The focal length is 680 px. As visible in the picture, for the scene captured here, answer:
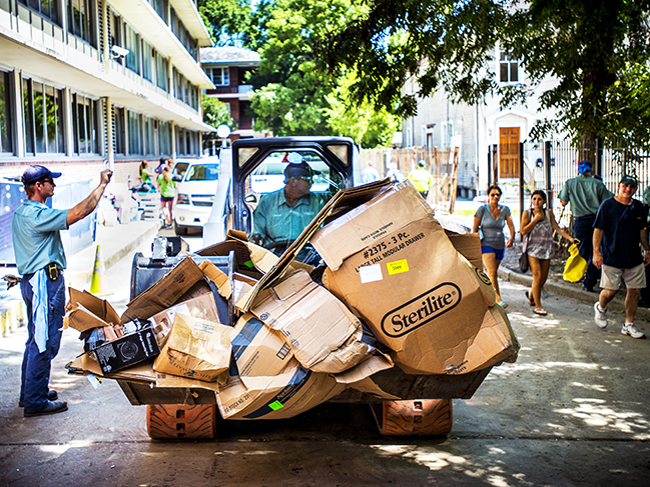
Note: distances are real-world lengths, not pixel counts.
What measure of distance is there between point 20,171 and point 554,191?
11.3 meters

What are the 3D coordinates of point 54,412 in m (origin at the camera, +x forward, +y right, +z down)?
(5.40, -2.16, 1.35)

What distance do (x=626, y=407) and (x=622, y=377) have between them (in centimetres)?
85

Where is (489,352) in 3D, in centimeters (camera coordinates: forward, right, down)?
(377, 91, 61)

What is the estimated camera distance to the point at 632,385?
607 centimetres

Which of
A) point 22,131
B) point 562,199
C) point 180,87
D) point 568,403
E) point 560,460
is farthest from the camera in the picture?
point 180,87

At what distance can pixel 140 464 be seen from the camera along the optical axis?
174 inches

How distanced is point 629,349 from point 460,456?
3.61 meters

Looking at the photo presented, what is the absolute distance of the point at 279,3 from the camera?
131ft

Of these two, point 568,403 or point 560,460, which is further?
point 568,403

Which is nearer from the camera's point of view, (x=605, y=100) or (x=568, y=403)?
(x=568, y=403)

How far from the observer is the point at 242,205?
682 centimetres

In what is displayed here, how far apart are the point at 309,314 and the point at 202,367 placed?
2.14ft

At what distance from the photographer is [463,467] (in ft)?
14.3

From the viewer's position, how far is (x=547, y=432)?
4997mm

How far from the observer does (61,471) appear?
4.32m

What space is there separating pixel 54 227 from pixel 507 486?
3.77 m

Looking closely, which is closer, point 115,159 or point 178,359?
point 178,359

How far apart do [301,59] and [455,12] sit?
3192 centimetres

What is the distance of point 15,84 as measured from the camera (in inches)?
581

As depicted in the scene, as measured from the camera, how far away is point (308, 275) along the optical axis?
4.09 m

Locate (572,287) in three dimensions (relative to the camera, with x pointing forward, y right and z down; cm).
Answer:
(1044, 380, 68)

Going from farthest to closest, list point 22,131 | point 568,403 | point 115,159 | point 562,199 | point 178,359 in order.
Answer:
point 115,159
point 22,131
point 562,199
point 568,403
point 178,359
